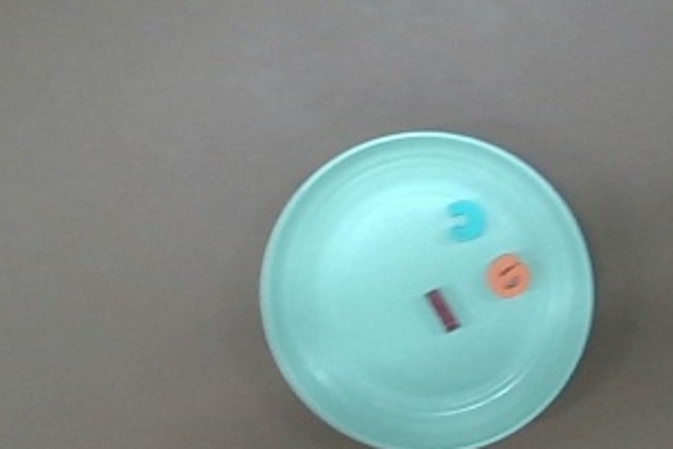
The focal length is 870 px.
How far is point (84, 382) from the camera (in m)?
0.575
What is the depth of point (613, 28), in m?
0.517
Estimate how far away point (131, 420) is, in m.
0.576
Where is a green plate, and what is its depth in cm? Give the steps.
Location: (411, 371)
Edges: (311, 177), (542, 409)
Size in pixels = √((542 − 311)² + (409 − 177)²) = 327 px
Physical size ≈ 19.8 cm
Depth = focal length × physical size ÷ size in pixels = 870 × 19.8 ÷ 327 = 52.7 cm
